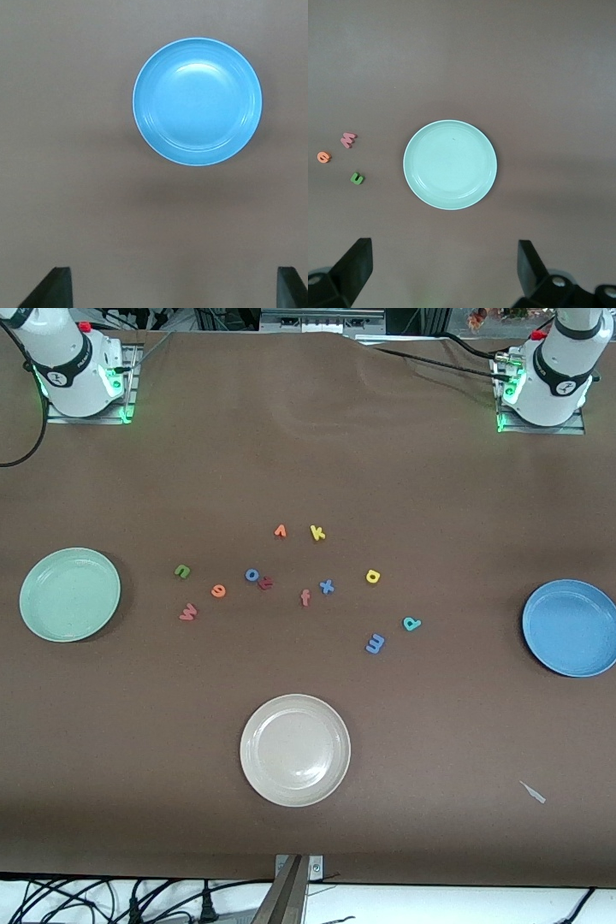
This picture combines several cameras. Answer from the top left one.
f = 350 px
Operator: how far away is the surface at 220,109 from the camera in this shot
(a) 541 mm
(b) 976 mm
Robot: (a)
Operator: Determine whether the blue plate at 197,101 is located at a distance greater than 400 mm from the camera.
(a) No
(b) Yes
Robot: (b)
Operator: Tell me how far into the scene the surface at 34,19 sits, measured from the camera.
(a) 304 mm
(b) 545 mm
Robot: (b)
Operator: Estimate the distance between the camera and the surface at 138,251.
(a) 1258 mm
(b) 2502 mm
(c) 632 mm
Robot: (c)
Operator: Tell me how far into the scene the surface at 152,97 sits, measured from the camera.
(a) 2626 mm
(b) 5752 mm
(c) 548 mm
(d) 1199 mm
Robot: (c)
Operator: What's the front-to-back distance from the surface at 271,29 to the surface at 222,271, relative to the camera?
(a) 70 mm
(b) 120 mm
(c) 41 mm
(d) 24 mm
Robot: (b)
